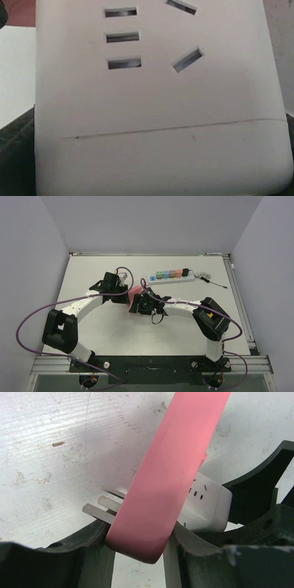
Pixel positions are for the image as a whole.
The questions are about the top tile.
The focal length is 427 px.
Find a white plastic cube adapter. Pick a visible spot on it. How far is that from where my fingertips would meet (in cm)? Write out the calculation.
Where the fingertips would meet: at (157, 104), depth: about 14.9 cm
White plastic cube adapter: at (161, 82), depth: about 9.3 cm
Ahead = object depth - fingertip depth = 9.3 - 14.9 = -5.6 cm
Right of the fingertips: about 0.2 cm
Down from the fingertips: about -1.2 cm
Total distance = sqrt(ahead^2 + right^2 + down^2) = sqrt((-5.6)^2 + 0.2^2 + (-1.2)^2) = 5.7 cm
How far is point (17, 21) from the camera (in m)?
0.126
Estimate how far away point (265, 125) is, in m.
0.091
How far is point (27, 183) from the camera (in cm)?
9.9
